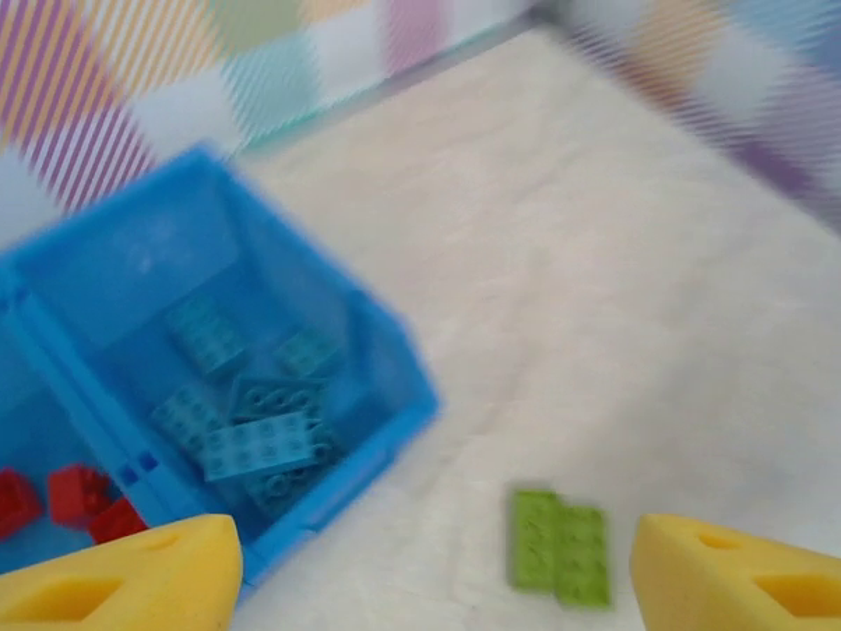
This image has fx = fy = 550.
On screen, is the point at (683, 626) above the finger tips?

No.

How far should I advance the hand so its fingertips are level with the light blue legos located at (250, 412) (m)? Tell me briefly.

0.251 meters forward.

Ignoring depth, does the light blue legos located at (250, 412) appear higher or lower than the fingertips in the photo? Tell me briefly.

The light blue legos located at (250, 412) is higher in the photo.

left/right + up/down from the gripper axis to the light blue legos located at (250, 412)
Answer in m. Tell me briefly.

It's 0.125 meters to the left and 0.141 meters down.

